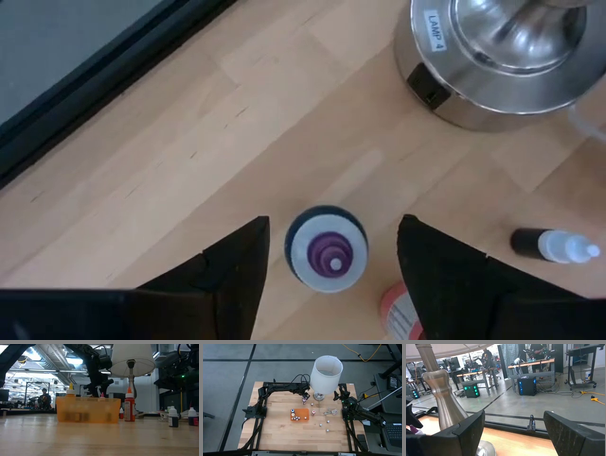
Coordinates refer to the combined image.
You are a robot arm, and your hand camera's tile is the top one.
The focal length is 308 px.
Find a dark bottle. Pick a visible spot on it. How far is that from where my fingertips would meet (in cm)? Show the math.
Where the fingertips would meet: at (333, 226), depth ≈ 11.0 cm
Dark bottle: at (555, 246), depth ≈ 16.4 cm
Forward = object depth − fingertip depth = 16.4 − 11.0 = 5.4 cm
Right of the fingertips ≈ 12.5 cm
Down from the fingertips ≈ 2.1 cm
Straight-line distance = √(forward² + right² + down²) = √(5.4² + 12.5² + 2.1²) = 13.8 cm
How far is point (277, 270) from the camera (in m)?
0.198
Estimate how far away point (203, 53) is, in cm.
21.8
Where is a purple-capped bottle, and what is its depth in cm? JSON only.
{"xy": [330, 257], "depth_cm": 10.4}
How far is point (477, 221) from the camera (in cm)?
20.1
